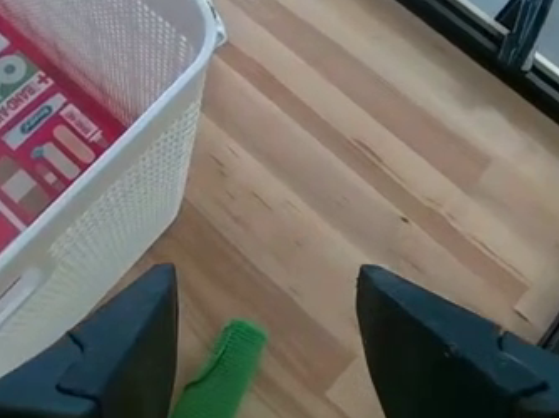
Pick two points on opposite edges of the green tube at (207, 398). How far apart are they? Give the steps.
Physical size ≈ 3.5 cm
Endpoints: (184, 388), (237, 412)
Apparent size = √((237 - 184)² + (412 - 388)²) = 58 px
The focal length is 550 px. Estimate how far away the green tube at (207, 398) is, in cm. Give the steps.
Depth = focal length × physical size / apparent size = 550 × 3.5 / 58 = 33.2 cm
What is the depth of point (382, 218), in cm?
37.8
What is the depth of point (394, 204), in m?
0.38
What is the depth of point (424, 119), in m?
0.40
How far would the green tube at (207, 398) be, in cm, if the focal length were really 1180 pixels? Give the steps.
Depth = focal length × physical size / apparent size = 1180 × 3.5 / 58 = 71.2 cm
